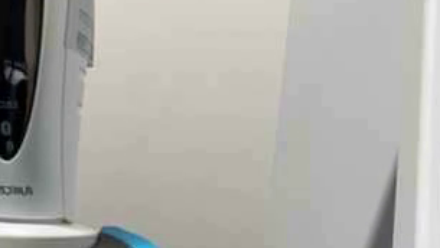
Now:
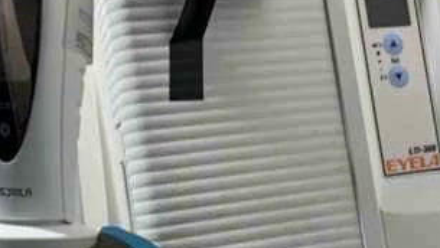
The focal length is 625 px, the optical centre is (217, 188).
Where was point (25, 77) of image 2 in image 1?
moved
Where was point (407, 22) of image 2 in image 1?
out of view
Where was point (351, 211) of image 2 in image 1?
out of view
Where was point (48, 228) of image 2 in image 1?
moved
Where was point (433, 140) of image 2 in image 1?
out of view
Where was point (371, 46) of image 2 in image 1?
out of view
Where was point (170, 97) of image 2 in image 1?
out of view
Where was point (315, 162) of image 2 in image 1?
out of view
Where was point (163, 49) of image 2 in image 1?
out of view
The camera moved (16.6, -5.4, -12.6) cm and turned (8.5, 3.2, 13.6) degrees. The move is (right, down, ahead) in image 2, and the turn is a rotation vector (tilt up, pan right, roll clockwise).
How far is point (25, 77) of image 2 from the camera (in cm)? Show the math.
Match in image 1: it moved, so can't triangulate
Depth by eye ≈ 11.6 cm
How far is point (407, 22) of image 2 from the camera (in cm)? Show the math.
Match in image 1: out of view, so can't triangulate
Depth by eye ≈ 38.9 cm
